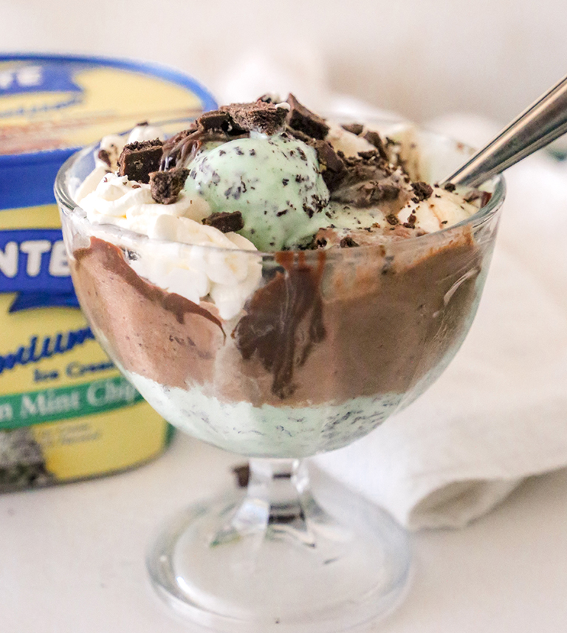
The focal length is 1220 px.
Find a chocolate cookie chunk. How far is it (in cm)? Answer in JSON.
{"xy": [258, 116], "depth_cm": 29.3}
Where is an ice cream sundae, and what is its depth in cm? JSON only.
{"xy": [275, 272], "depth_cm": 26.6}
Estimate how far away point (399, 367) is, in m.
0.290
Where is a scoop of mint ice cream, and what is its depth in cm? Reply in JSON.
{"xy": [263, 187], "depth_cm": 28.3}
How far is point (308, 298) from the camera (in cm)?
27.0
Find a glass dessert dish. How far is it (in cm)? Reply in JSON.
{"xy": [280, 394], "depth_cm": 28.3}
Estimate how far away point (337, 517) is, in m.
0.369
